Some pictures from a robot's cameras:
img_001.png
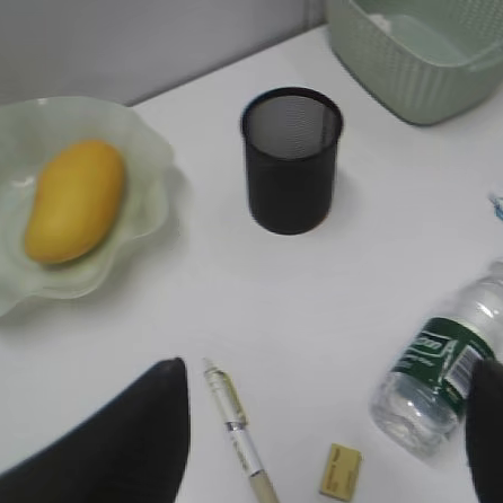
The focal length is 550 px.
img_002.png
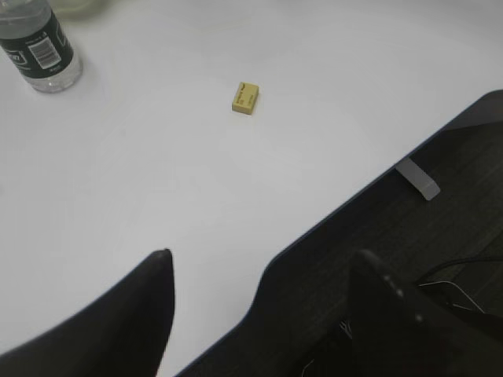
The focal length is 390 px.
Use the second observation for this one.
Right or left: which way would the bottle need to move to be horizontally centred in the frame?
right
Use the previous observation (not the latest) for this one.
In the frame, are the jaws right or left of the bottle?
left
